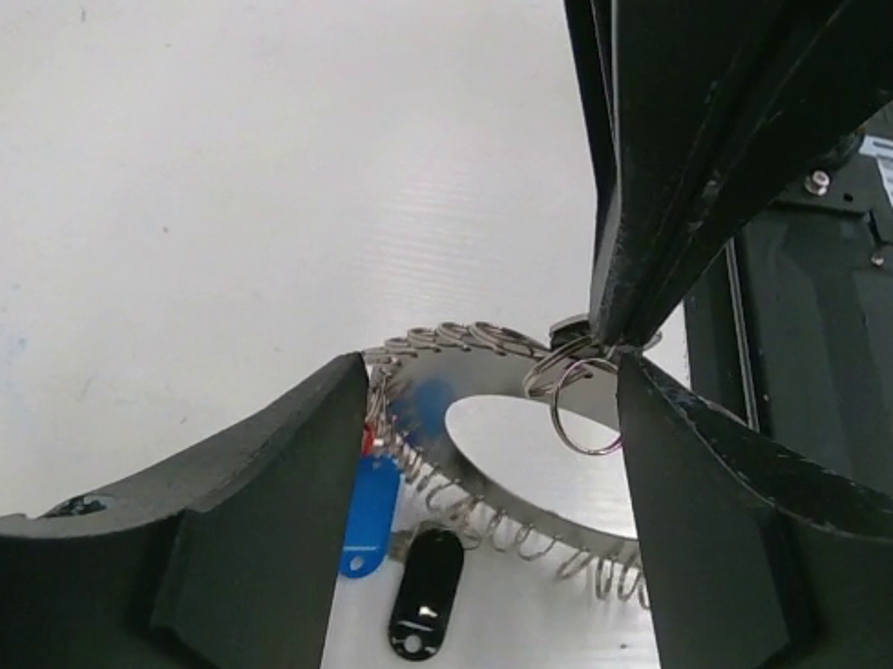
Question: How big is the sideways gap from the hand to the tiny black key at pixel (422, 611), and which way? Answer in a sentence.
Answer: In the left-right direction, the tiny black key at pixel (422, 611) is displaced from the claw by 0.027 m left.

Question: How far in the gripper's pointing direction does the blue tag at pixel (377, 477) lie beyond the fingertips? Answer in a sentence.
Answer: The axial distance from the jaws to the blue tag at pixel (377, 477) is 0.041 m.

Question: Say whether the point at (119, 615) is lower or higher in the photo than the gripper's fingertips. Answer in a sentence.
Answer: In the photo, the point at (119, 615) appears lower than the gripper's fingertips.

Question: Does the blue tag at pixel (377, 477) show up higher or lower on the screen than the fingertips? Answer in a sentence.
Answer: The blue tag at pixel (377, 477) is lower in the shot.

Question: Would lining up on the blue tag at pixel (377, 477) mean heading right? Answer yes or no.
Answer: no

